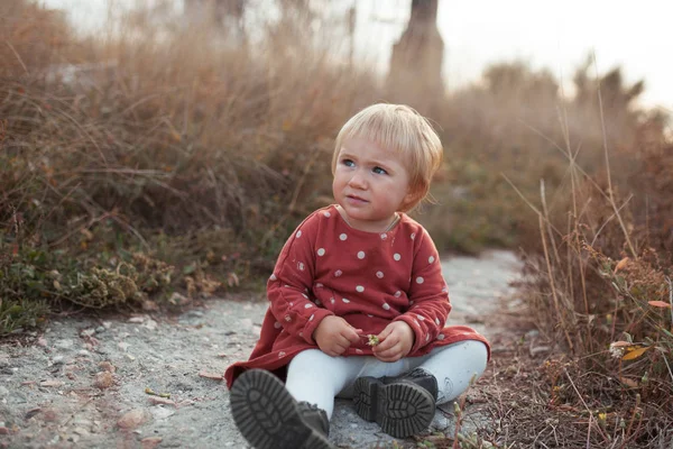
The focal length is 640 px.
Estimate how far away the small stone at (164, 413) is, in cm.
208.4
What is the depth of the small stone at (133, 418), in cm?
198.9
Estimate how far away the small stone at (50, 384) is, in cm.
218.3
